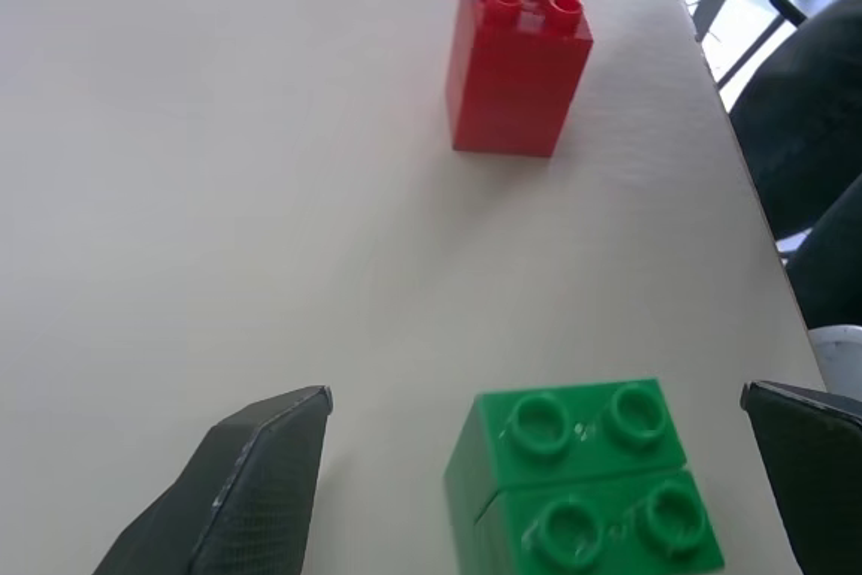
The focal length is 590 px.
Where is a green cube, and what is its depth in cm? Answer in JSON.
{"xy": [574, 501], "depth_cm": 8.5}
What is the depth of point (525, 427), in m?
0.093
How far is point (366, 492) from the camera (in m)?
0.110
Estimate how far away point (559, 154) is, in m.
0.177
